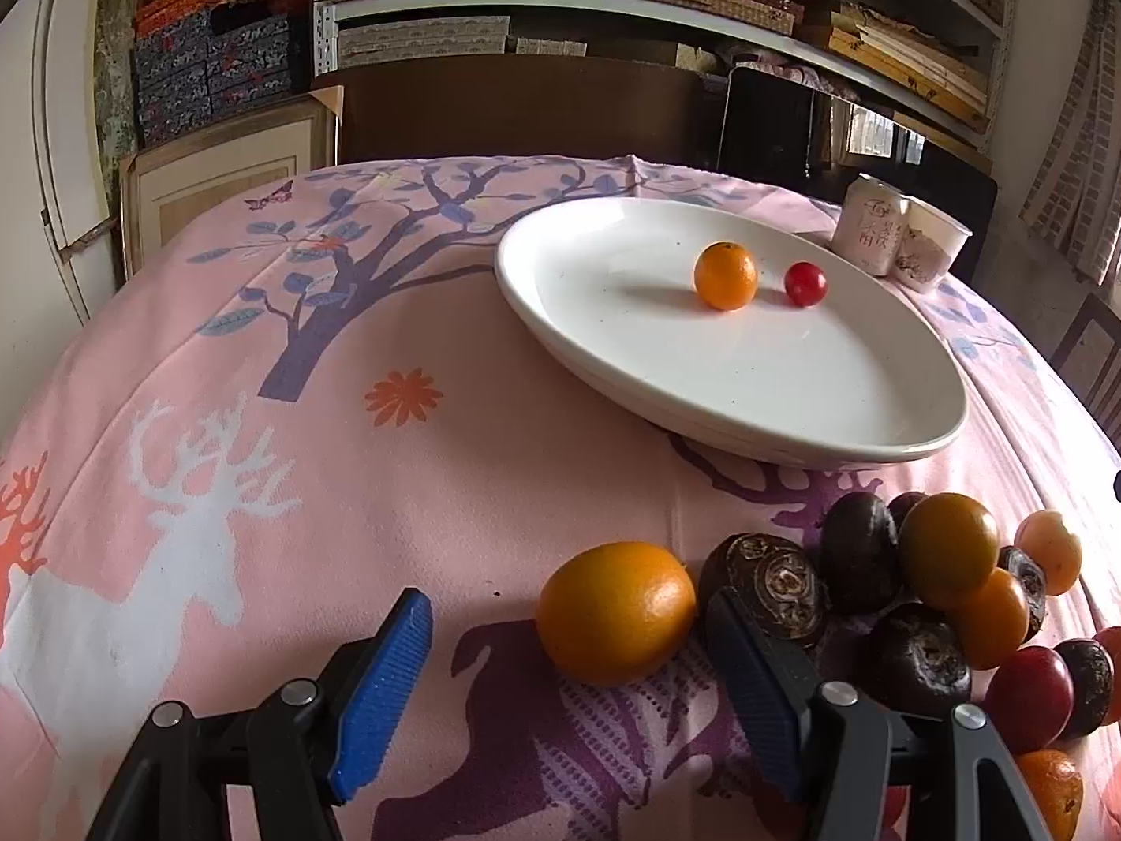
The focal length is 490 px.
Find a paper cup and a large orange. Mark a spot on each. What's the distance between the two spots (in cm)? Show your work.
Paper cup: pixel (930, 244), depth ≈ 32.1 cm
Large orange: pixel (616, 611), depth ≈ 10.5 cm
Gap in the image plane ≈ 41.0 cm
Depth gap = 32.1 - 10.5 = 21.6 cm
Straight-line distance = √(gap in the image plane² + depth gap²) = √(41.0² + 21.6²) = 46.3 cm
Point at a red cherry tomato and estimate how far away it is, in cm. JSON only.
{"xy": [805, 284], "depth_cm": 26.3}
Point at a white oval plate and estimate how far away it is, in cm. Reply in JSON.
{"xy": [812, 398], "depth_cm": 20.6}
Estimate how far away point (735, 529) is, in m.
0.161
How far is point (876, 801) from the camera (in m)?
0.045
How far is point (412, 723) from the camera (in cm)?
11.1
